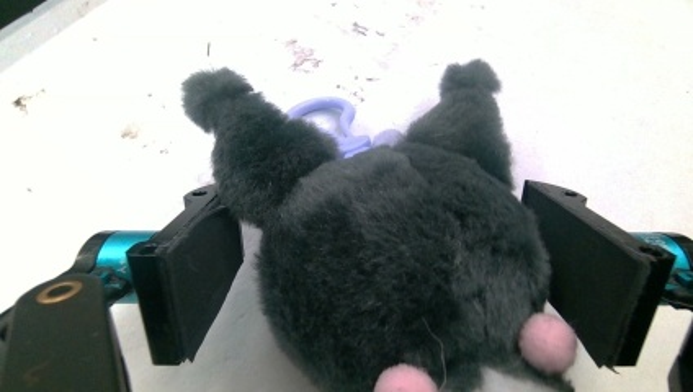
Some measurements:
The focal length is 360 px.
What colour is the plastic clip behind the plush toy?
The clip is light purple.
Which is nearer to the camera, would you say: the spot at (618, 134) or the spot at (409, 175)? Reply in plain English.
From the camera's viewpoint, the closer of the spot at (618, 134) and the spot at (409, 175) is the spot at (409, 175).
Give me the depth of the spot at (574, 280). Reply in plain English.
The camera sees the spot at (574, 280) at a depth of 8.0 cm.
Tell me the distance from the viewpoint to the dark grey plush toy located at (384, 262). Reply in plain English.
From where the picture was taken, the dark grey plush toy located at (384, 262) is about 6.9 cm away.
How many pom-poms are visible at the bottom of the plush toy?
There are two pom-poms visible.
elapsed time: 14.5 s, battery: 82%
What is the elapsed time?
14.5 s
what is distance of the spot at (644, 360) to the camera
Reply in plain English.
The range from the camera to the spot at (644, 360) is 9.8 cm.
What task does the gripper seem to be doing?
Grasping a plush toy
